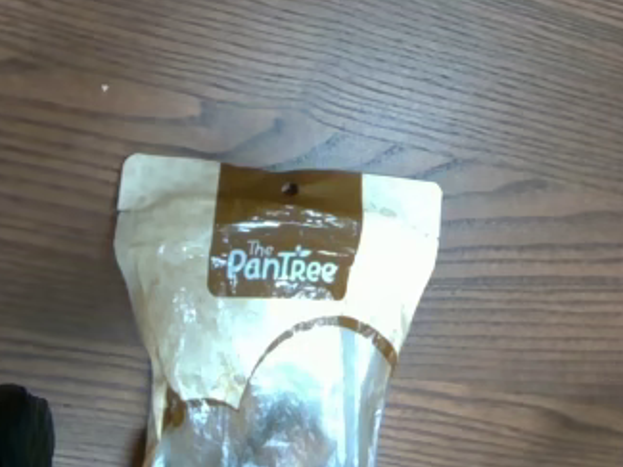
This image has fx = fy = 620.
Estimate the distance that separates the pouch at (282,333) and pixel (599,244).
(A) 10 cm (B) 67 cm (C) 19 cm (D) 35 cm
(C) 19 cm
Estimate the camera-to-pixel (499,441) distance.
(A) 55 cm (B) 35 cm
(B) 35 cm
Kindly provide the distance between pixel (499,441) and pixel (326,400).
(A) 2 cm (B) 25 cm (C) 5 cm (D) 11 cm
(D) 11 cm
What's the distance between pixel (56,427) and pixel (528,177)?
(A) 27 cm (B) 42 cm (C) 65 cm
(A) 27 cm
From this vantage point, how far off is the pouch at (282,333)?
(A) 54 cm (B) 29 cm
(B) 29 cm
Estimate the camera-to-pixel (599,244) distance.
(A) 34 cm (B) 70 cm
(A) 34 cm
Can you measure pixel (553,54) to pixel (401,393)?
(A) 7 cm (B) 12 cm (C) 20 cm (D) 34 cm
(C) 20 cm
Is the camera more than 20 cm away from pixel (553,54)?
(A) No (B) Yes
(B) Yes
